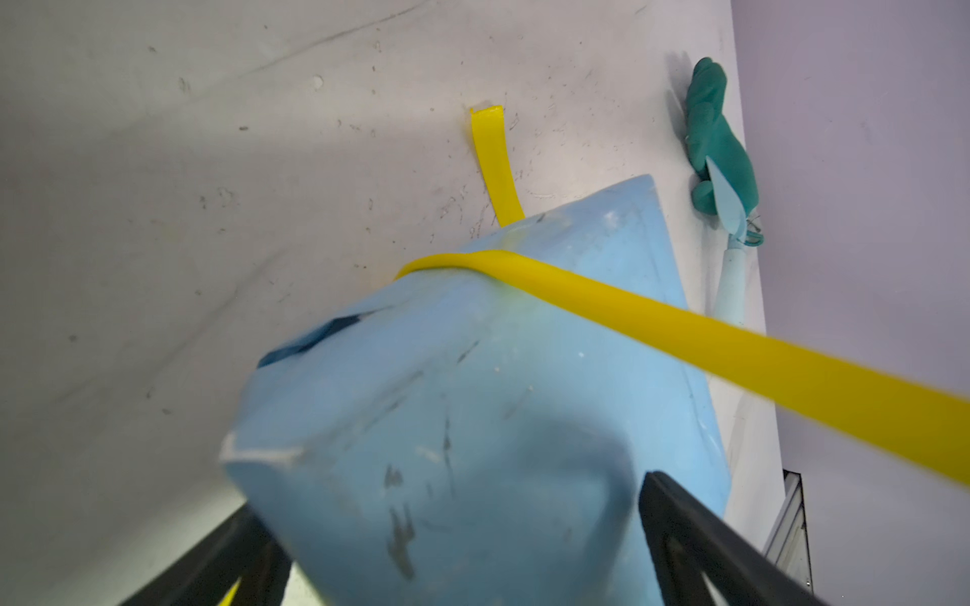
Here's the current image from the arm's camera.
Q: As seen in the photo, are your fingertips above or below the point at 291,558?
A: In the photo, the fingertips are above the point at 291,558.
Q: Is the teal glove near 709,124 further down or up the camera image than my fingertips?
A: In the camera image, the teal glove near 709,124 appears further up.
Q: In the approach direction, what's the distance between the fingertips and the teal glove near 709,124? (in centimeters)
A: About 27.3 cm along the axis.
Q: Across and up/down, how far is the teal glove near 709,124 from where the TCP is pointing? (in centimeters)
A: 20.7 cm right and 8.1 cm up, then it's aligned.
